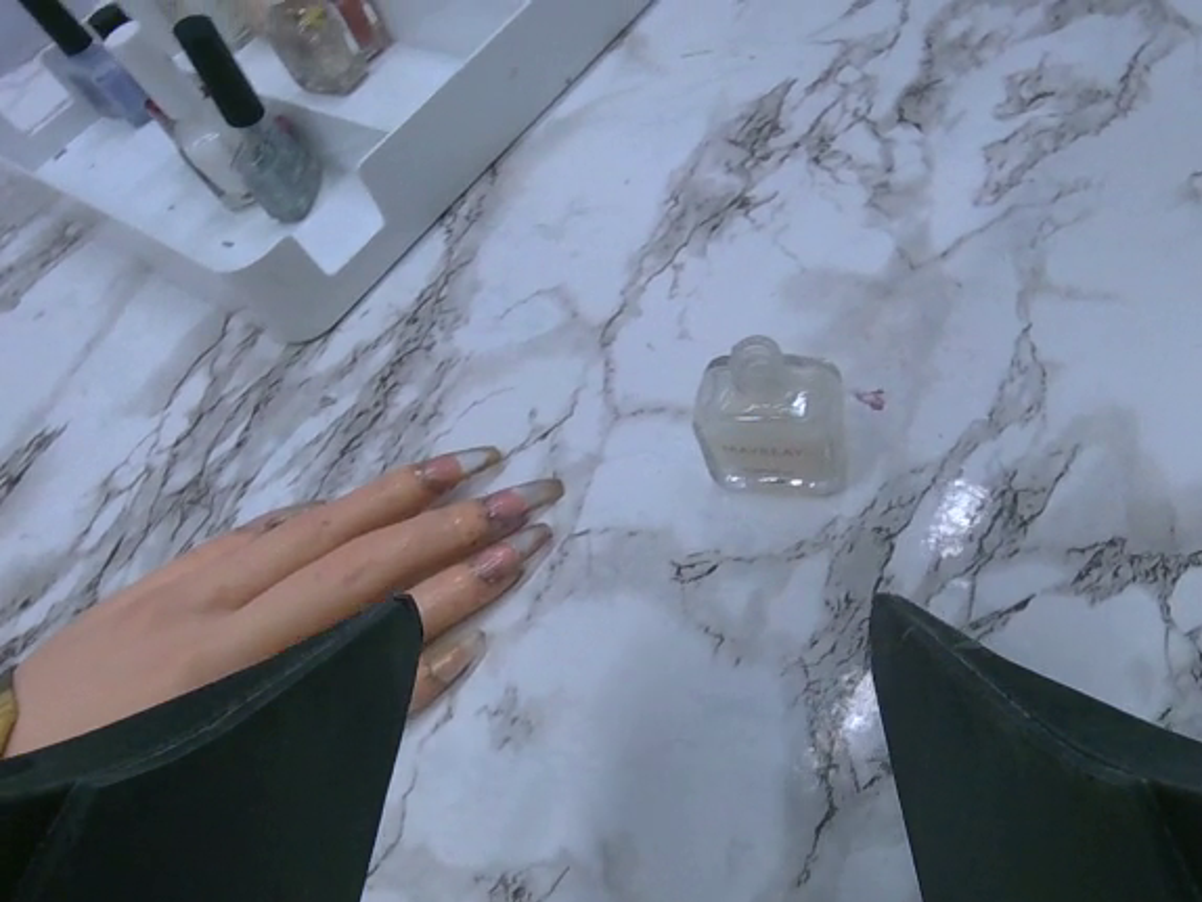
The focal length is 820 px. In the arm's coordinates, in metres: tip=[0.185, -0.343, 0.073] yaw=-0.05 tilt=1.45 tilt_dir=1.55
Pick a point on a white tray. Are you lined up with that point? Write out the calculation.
White tray: at (472, 72)
Going straight down, the gripper lands at: (707, 716)
Offset right in the image ≈ -0.074 m
Offset up in the image ≈ 0.235 m
Image right, in the arm's axes = (cos(yaw), sin(yaw)) = (cos(-0.05), sin(-0.05)) = (0.999, -0.050)
Image up, in the arm's axes = (-sin(yaw), cos(yaw)) = (0.050, 0.999)
Move = offset right × image right + offset up × image up = -0.074 × (0.999, -0.050) + 0.235 × (0.050, 0.999) = (-0.062, 0.238) m
Target = tip + move = (0.185, -0.343) + (-0.062, 0.238) = (0.123, -0.105) m
Length of the move = √((-0.062)² + 0.238²) = 0.246 m
Lined up (within 0.02 m)? 0.246 ≥ 0.02, so no
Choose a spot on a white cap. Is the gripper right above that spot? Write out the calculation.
White cap: at (174, 93)
Going straight down, the gripper lands at: (707, 716)
Offset right in the image ≈ -0.193 m
Offset up in the image ≈ 0.243 m
Image right, in the arm's axes = (cos(yaw), sin(yaw)) = (cos(-0.05), sin(-0.05)) = (0.999, -0.050)
Image up, in the arm's axes = (-sin(yaw), cos(yaw)) = (0.050, 0.999)
Move = offset right × image right + offset up × image up = -0.193 × (0.999, -0.050) + 0.243 × (0.050, 0.999) = (-0.181, 0.252) m
Target = tip + move = (0.185, -0.343) + (-0.181, 0.252) = (0.004, -0.091) m
Length of the move = √((-0.181)² + 0.252²) = 0.310 m
Lined up (within 0.02 m)? 0.310 ≥ 0.02, so no
